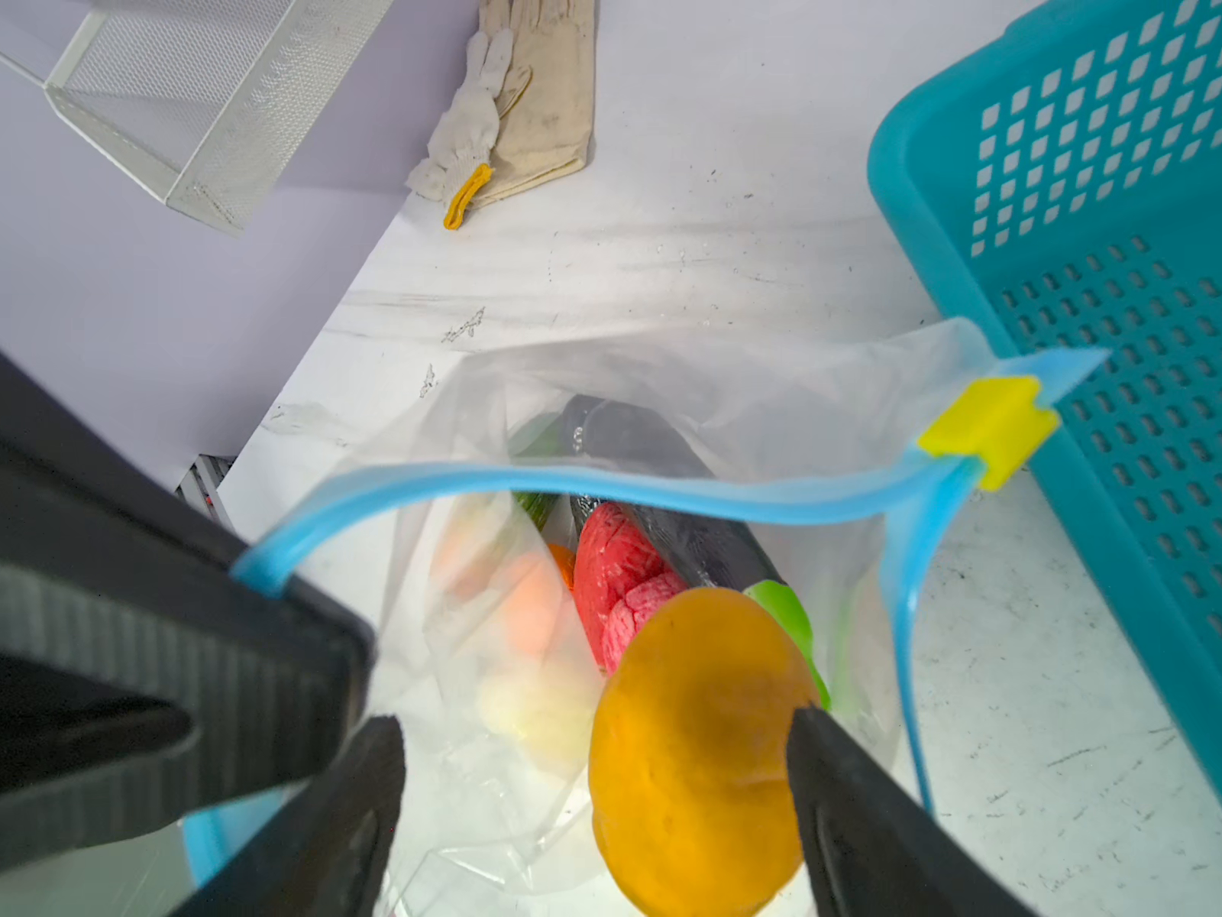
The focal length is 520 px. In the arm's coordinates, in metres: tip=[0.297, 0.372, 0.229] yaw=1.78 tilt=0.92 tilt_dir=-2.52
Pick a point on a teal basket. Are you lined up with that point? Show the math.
Teal basket: pixel (1099, 176)
Going straight down, the gripper lands at: (655, 713)
Error right in the picture ≈ 0.176 m
Error up in the picture ≈ 0.201 m
Picture right, in the arm's axes = (cos(yaw), sin(yaw)) = (cos(1.78), sin(1.78)) = (-0.208, 0.978)
Picture up, in the arm's axes = (-sin(yaw), cos(yaw)) = (-0.978, -0.208)
Move = error right × picture right + error up × picture up = 0.176 × (-0.208, 0.978) + 0.201 × (-0.978, -0.208) = (-0.233, 0.130) m
New position = tip + move = (0.297, 0.372) + (-0.233, 0.130) = (0.064, 0.502) m
Distance to move = √((-0.233)² + 0.130²) = 0.267 m
Lined up (within 0.02 m)? 0.267 ≥ 0.02, so no
